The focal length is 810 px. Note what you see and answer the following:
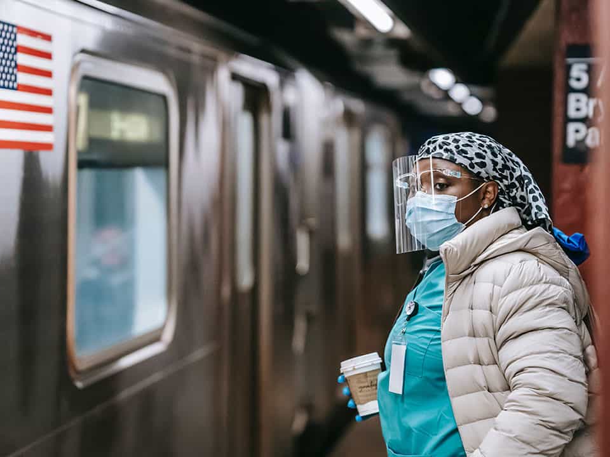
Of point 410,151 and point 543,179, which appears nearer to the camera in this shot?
point 543,179

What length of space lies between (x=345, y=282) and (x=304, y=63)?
210cm

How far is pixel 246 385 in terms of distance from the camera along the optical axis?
3.82 m

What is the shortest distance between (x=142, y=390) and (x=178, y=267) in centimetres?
50

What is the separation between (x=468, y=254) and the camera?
164 centimetres

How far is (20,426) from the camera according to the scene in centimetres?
203

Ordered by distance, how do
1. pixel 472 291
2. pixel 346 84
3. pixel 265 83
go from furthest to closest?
pixel 346 84, pixel 265 83, pixel 472 291

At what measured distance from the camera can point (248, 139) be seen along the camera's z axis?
3.93 metres

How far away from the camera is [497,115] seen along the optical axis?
633 centimetres

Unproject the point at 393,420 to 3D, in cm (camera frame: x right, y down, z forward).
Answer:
(20, 43, 180)

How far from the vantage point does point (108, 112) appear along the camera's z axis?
2.54 m

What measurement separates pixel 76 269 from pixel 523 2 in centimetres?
263

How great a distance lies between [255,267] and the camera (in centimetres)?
400

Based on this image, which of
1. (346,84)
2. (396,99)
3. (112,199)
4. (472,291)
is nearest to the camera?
(472,291)

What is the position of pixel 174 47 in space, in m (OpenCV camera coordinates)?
(-0.46, -0.64, 2.89)

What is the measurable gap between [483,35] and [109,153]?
3.61 meters

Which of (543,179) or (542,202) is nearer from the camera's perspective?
(542,202)

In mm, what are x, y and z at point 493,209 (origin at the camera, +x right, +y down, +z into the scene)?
(410, -42, 1761)

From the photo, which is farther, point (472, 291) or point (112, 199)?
point (112, 199)

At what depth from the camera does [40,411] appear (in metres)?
2.12

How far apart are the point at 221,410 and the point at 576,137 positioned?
178 centimetres

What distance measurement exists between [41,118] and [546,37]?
138 inches

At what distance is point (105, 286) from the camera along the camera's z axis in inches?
103
